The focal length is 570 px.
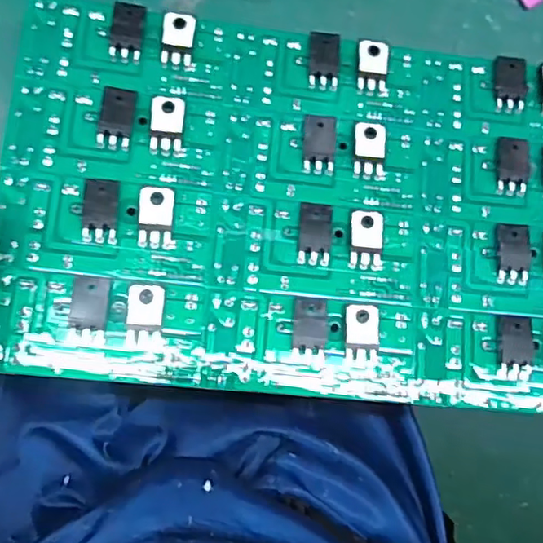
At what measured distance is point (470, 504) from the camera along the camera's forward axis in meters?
1.090

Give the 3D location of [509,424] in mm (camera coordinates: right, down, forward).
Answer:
(457, 294, 1104)

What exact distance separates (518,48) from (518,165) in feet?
0.291

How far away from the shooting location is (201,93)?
0.902ft

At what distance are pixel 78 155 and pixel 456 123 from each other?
0.599ft

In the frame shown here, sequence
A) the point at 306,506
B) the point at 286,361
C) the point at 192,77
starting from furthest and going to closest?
the point at 306,506, the point at 192,77, the point at 286,361

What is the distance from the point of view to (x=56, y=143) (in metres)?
0.259

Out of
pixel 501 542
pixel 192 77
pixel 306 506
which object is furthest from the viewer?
pixel 501 542

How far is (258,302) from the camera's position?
25.5 centimetres

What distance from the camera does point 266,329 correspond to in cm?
25.4

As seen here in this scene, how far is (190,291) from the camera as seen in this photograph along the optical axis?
25.3 cm

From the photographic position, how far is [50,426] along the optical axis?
375 millimetres

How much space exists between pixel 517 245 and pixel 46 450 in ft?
1.043

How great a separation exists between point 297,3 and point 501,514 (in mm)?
1081

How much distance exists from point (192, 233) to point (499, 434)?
102.4cm

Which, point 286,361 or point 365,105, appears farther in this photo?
point 365,105

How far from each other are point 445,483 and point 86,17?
1.049 meters

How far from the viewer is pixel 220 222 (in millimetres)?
263

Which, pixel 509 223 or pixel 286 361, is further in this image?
pixel 509 223

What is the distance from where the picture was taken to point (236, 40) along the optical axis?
11.17 inches

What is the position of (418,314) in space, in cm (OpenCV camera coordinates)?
(6.7, 2.0, 26.4)

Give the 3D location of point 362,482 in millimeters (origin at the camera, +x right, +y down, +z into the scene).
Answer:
(62, 143, 389)
